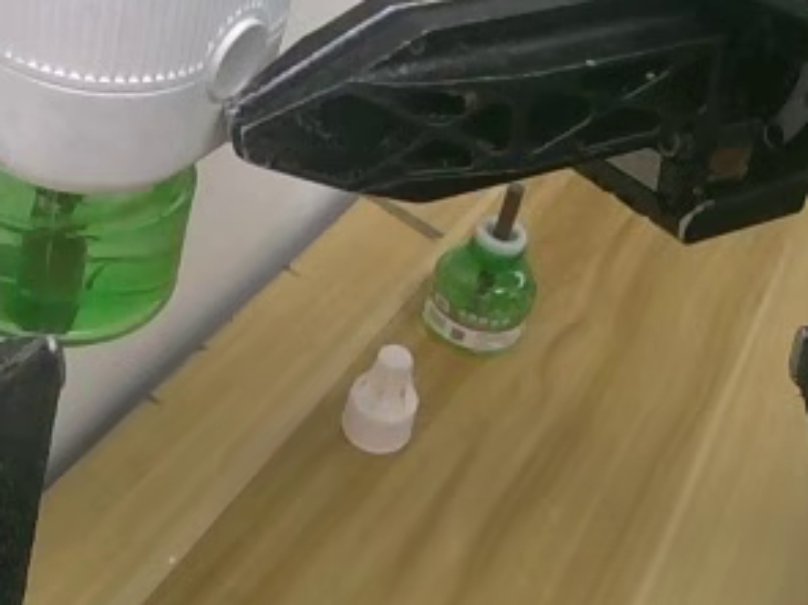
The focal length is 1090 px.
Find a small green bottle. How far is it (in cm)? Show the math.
Location: (483, 291)
Opposite edges: (447, 252), (535, 281)
Apparent size = √((535 - 447)² + (281 - 252)²) = 93 px
True size ≈ 3.9 cm
Depth = focal length · true size / apparent size = 1090 · 3.9 / 93 = 45.7 cm
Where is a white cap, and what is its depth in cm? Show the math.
Location: (384, 395)
Opposite edges: (370, 453), (396, 347)
Apparent size = √((396 - 370)² + (453 - 347)²) = 109 px
True size ≈ 4.2 cm
Depth = focal length · true size / apparent size = 1090 · 4.2 / 109 = 42.0 cm
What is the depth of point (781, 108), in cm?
17.2
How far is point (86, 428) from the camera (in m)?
0.400
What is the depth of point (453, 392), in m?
0.437
